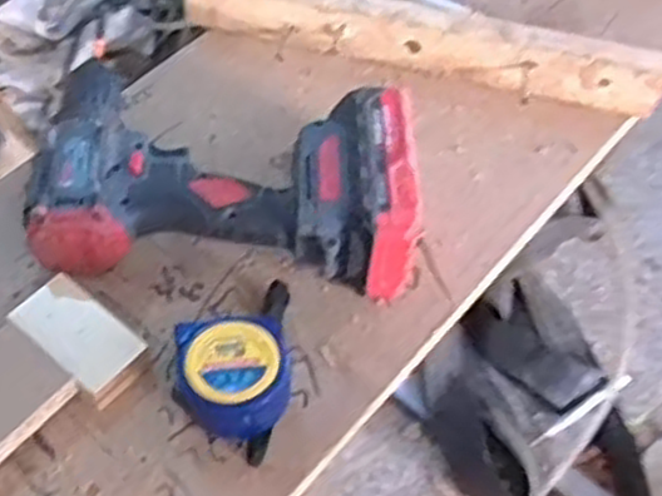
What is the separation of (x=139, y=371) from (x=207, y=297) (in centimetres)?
6.6

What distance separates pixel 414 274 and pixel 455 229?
47mm

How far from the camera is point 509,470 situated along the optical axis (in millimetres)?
934

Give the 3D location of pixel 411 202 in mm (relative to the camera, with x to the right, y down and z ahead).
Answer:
(41, -24, 503)

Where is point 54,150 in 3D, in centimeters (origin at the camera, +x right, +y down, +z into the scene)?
(-16.7, -5.8, 53.5)

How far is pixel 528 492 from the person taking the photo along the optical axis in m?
0.93

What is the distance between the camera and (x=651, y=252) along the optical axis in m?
1.18

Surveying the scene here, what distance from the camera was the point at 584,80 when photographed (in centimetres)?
67.2

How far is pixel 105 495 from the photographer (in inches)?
18.40

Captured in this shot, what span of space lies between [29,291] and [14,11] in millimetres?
837

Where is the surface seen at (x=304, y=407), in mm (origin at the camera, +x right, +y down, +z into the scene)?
(-17, 88, 509)

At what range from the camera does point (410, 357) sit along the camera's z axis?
538 mm

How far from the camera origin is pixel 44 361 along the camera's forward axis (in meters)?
0.49

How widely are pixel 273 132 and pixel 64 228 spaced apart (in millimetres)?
182

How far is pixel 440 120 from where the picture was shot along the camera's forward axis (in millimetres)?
653

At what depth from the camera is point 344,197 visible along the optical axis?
20.24 inches
